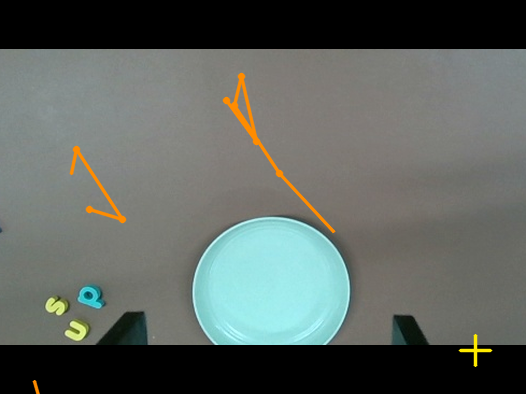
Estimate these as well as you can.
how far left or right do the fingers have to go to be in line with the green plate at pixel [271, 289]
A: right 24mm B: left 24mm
B
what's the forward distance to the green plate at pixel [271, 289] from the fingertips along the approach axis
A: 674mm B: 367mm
B
